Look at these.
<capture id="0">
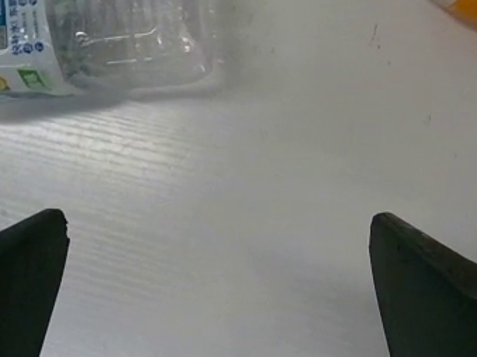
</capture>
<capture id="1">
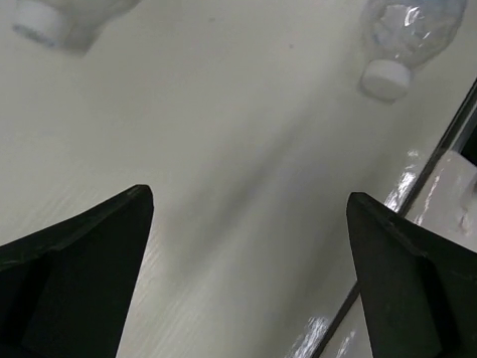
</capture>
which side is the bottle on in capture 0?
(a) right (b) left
(b)
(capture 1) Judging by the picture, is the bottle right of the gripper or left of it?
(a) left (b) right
(b)
